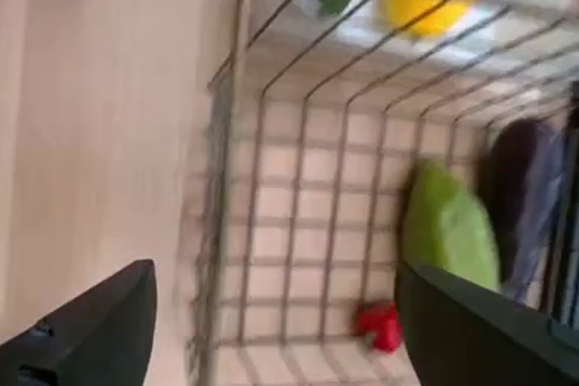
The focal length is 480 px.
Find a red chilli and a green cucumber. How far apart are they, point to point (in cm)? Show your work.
Red chilli: at (381, 321), depth ≈ 30.6 cm
Green cucumber: at (452, 229), depth ≈ 29.1 cm
Gap in the image plane ≈ 7.1 cm
Depth gap = 30.6 − 29.1 = 1.5 cm
Straight-line distance = √(gap in the image plane² + depth gap²) = √(7.1² + 1.5²) = 7.3 cm
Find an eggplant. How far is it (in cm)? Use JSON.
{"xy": [519, 187], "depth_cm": 31.2}
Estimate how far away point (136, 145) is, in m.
0.274
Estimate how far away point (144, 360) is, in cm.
9.4
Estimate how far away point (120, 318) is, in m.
0.080
